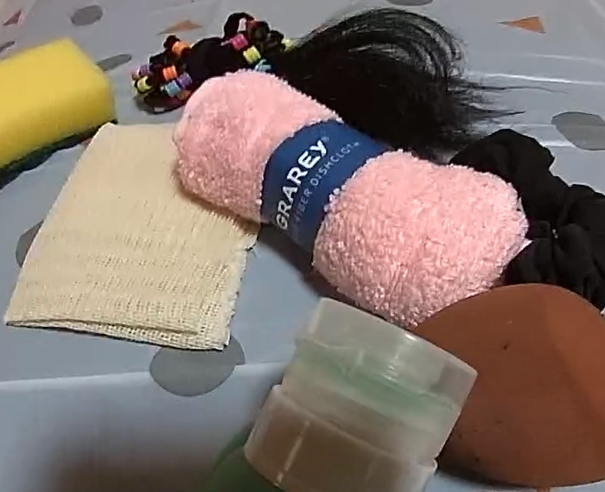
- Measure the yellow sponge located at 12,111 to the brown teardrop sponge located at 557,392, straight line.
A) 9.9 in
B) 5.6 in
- A
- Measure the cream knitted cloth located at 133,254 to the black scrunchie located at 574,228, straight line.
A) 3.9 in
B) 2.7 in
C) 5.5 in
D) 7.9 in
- C
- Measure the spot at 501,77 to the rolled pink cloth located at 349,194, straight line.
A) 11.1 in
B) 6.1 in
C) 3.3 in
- B
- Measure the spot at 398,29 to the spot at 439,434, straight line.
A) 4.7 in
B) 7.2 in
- B
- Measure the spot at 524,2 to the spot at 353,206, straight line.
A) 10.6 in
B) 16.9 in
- A
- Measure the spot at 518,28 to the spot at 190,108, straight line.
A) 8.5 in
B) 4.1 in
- A
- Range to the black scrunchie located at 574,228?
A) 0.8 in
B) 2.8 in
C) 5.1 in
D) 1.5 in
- C
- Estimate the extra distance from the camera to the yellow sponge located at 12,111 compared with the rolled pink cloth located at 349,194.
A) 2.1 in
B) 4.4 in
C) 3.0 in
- C
